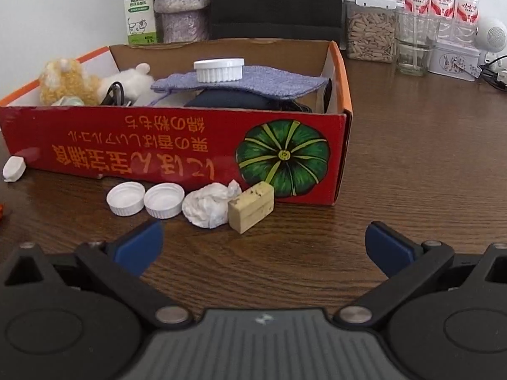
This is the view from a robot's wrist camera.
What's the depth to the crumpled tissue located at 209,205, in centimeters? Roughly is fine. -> The camera is 20cm from the crumpled tissue located at 209,205.
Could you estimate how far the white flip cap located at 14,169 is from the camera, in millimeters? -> Depth: 237mm.
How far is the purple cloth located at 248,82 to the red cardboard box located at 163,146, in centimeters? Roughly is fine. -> Best guess: 8cm.
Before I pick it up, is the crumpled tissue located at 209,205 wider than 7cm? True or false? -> false
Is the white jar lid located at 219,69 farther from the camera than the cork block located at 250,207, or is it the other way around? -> The white jar lid sits farther back.
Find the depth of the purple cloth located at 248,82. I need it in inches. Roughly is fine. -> Looks like 9in.
